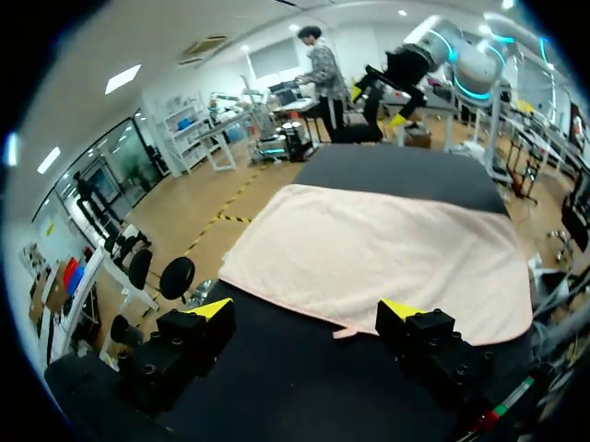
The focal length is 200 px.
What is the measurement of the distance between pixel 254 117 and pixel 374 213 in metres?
2.43

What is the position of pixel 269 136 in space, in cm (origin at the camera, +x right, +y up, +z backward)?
(-43.0, 119.8, -234.1)

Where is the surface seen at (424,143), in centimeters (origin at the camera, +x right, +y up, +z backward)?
(133.2, 92.8, -168.5)

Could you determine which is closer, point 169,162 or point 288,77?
point 169,162

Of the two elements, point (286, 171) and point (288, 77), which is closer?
point (286, 171)

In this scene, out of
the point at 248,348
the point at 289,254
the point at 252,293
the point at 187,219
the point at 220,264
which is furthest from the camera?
the point at 187,219

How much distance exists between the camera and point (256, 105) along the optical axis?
217.0 cm

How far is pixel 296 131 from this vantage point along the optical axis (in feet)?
7.29

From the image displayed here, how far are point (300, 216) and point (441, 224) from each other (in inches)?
12.87

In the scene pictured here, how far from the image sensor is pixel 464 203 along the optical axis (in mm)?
371

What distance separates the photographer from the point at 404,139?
176.4 cm

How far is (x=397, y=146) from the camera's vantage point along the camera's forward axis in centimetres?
63.5

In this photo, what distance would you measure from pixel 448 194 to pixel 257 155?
2.54 metres

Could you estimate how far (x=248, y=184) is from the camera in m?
2.20

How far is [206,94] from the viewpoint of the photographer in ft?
9.04

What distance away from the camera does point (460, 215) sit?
13.46 inches

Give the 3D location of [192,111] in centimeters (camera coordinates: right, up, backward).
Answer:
(-201.0, 212.2, -267.9)

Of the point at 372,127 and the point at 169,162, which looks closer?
the point at 372,127

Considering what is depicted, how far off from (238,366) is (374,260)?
30.7 centimetres

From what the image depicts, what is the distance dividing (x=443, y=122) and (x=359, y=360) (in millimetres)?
3873

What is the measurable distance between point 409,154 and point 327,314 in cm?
59.9

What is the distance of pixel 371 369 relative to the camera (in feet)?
0.69

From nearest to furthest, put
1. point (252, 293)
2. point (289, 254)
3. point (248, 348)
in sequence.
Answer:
point (248, 348) → point (252, 293) → point (289, 254)
